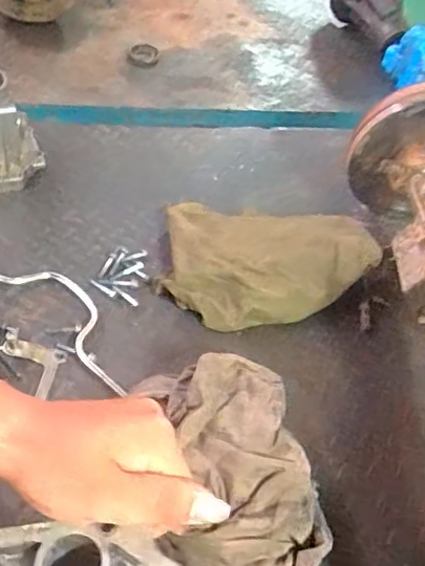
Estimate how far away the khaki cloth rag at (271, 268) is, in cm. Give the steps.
Opposite edges: (168, 240), (381, 258)
True span ≈ 31.3 cm
Span in the image = √((381 − 168)² + (258 − 240)²) = 214 px
Focal length ≈ 590 px
Depth = focal length × true span ÷ span in the image = 590 × 31.3 ÷ 214 = 86.3 cm
